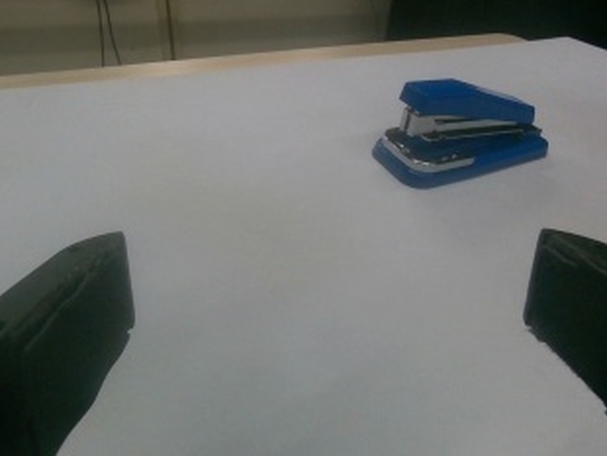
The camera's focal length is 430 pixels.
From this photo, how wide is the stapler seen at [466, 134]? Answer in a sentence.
The span of the stapler seen at [466, 134] from edge to edge is 6.7 centimetres.
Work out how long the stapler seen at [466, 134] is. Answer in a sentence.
Measured end to end, the stapler seen at [466, 134] is approximately 11.4 centimetres.
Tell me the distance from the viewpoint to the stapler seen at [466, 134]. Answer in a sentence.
The distance between the lens and the stapler seen at [466, 134] is 29.1 centimetres.
